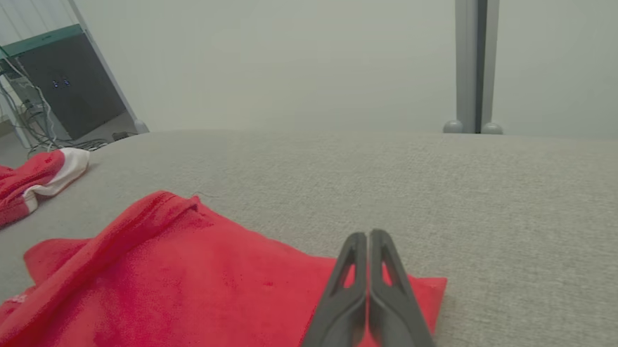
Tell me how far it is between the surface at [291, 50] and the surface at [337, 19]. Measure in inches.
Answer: 5.2
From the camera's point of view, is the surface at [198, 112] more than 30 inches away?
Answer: yes
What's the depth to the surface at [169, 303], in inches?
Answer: 7.0
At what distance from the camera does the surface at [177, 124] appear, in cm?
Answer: 112.5
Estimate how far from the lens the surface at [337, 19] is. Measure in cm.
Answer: 69.8
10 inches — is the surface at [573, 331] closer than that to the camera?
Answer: yes
